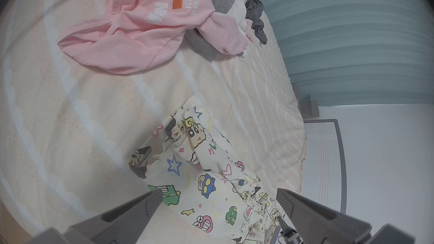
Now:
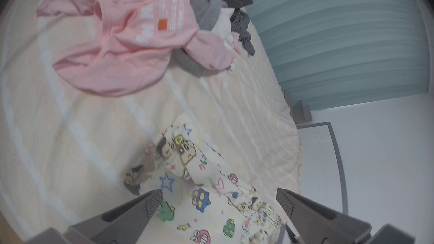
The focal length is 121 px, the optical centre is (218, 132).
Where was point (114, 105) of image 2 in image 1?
[122, 83]
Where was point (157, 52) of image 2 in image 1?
[171, 30]
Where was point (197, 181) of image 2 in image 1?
[205, 166]
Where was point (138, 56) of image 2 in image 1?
[149, 34]
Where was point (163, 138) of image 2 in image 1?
[172, 119]
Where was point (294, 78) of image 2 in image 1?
[305, 71]
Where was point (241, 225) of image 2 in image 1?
[243, 213]
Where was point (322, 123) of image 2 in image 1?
[329, 120]
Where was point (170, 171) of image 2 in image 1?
[178, 154]
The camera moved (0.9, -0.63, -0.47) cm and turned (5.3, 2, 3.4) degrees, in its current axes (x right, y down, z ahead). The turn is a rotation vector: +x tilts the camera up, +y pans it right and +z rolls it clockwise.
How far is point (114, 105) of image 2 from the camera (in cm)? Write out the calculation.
Same point in image 1: (122, 83)
Lens distortion: too large to triangulate
Estimated depth ≈ 12.2 cm
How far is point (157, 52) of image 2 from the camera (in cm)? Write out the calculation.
Same point in image 1: (171, 30)
Lens distortion: too large to triangulate
Estimated depth ≈ 13.1 cm
